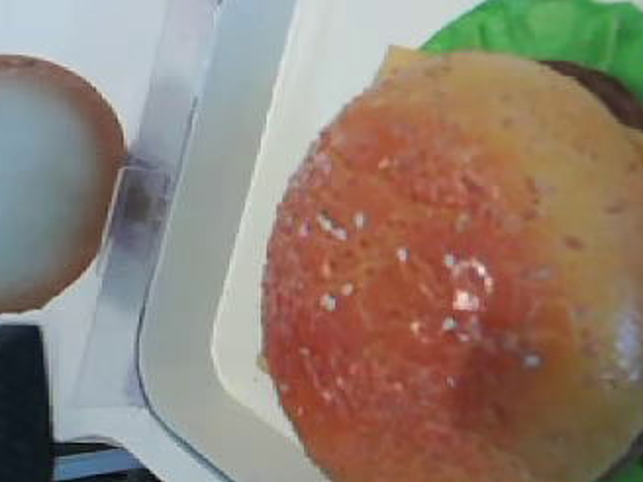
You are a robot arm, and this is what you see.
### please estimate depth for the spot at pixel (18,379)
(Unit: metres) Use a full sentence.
From the lens, the spot at pixel (18,379) is about 0.112 metres away.

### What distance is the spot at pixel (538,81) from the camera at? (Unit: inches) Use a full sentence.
Relative to the camera, the spot at pixel (538,81) sits at a depth of 6.9 inches.

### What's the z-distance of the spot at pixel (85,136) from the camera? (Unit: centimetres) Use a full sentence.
The spot at pixel (85,136) has a depth from the camera of 34.5 centimetres.

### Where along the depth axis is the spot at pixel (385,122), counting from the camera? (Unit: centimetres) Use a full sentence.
Seen from the camera, the spot at pixel (385,122) lies at a depth of 18.4 centimetres.

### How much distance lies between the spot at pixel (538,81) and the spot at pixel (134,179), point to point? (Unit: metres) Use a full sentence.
The distance separating the spot at pixel (538,81) and the spot at pixel (134,179) is roughly 0.188 metres.

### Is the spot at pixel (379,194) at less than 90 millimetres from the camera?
no

